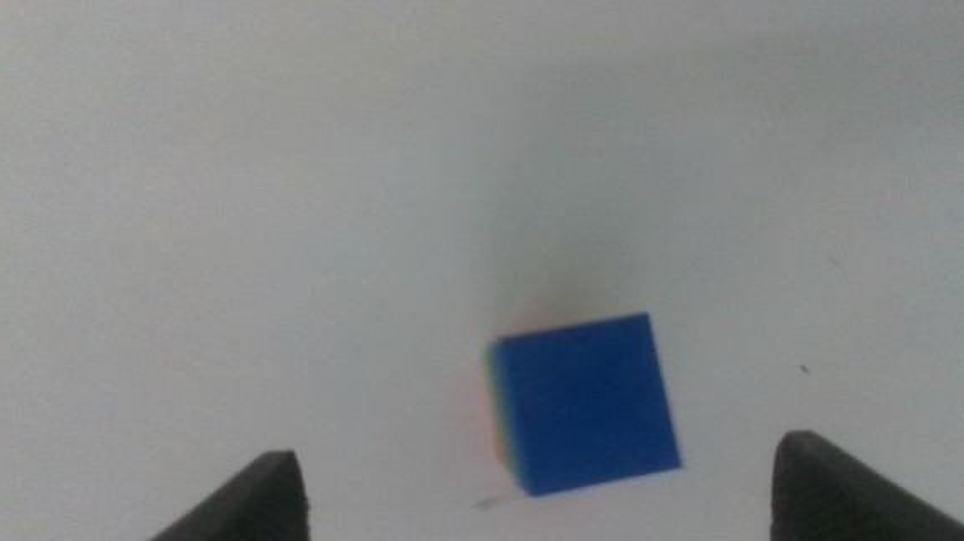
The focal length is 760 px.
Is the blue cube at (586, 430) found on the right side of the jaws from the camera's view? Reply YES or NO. YES
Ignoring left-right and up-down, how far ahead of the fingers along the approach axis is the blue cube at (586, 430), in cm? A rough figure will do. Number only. 13
